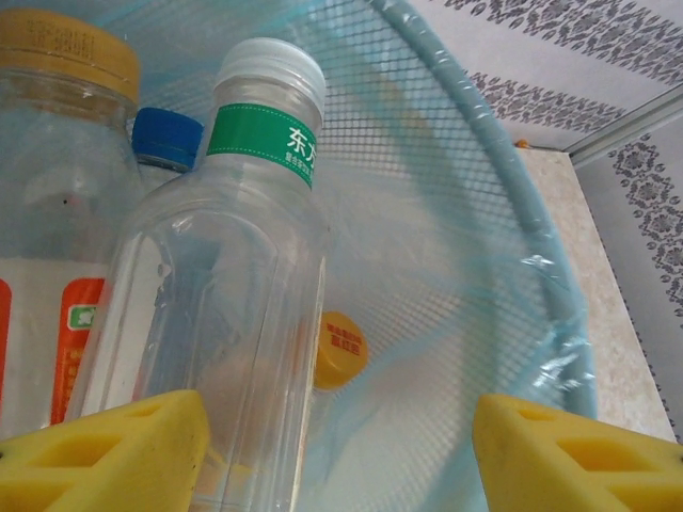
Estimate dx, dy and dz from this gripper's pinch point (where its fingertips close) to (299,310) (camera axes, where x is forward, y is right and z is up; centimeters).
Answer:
(3.0, -1.1, 1.9)

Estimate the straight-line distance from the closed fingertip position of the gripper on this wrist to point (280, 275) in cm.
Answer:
4.4

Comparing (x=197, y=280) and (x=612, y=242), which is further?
(x=612, y=242)

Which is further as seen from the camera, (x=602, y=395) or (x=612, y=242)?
(x=612, y=242)

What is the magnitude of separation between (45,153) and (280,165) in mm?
68

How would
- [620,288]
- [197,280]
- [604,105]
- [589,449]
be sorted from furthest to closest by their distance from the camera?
[620,288], [604,105], [197,280], [589,449]

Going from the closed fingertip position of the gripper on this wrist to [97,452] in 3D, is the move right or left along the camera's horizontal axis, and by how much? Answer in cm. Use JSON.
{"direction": "left", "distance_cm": 4.2}

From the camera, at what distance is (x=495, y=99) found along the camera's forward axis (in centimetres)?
56.5

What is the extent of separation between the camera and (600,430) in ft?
0.238

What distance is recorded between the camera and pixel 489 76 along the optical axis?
19.98 inches

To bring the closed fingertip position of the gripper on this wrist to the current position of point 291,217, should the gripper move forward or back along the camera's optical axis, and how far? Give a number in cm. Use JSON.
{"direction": "forward", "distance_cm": 3.5}

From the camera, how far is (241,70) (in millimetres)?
137

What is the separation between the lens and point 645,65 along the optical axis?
0.568 meters

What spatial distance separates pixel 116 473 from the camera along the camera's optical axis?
0.061 meters

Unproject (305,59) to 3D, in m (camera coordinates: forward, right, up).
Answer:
(0.143, -0.010, 0.069)

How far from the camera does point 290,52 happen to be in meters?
0.141

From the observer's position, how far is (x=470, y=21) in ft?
1.338

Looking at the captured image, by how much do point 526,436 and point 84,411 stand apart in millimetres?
102

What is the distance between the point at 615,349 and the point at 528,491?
70.7 cm

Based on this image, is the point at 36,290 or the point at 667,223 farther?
the point at 667,223

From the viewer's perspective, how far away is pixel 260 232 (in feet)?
0.399

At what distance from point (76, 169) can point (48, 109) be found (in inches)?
0.75

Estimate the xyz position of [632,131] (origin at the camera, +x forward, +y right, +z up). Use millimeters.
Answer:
(714, 513, 220)

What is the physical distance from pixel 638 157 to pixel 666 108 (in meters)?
0.086

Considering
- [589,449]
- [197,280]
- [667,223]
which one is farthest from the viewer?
[667,223]

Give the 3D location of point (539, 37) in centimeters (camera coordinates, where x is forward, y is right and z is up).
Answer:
(45.6, 22.5, 24.4)

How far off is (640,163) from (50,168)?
872 mm
